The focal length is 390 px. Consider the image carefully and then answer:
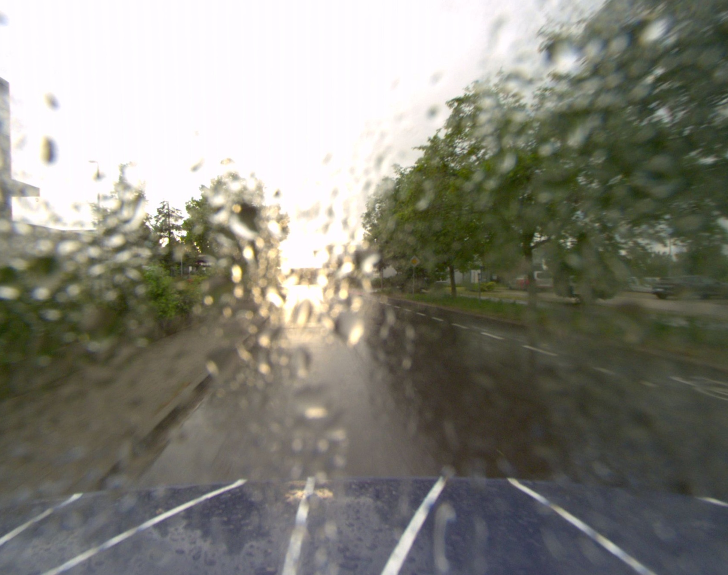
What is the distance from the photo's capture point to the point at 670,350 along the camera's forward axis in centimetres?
793

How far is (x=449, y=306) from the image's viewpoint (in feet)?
61.1

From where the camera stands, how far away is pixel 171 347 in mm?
8488

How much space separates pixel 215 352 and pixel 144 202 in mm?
7968

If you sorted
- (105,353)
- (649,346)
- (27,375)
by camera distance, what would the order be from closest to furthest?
(27,375) → (105,353) → (649,346)

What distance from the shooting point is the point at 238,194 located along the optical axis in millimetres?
30705

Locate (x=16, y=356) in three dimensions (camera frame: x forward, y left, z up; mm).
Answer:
(4419, 4431, -878)

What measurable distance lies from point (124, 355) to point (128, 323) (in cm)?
88

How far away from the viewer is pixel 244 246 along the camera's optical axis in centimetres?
3196

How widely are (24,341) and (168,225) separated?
54.5 meters

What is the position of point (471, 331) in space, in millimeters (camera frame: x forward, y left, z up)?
(11883, -2968, -1257)

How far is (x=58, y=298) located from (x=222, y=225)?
89.9ft

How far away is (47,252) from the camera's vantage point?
16.8 m

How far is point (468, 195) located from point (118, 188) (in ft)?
38.7

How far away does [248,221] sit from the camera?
31150mm

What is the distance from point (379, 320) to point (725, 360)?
9.49 m

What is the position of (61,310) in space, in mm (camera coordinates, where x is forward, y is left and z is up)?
(5109, 4399, -340)

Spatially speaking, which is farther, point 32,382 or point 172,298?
point 172,298

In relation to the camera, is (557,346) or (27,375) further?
(557,346)

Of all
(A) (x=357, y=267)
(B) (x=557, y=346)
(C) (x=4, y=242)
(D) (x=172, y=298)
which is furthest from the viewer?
(A) (x=357, y=267)

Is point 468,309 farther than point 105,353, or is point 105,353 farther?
point 468,309

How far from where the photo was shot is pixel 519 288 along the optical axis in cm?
4181

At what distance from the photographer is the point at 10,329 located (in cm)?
430
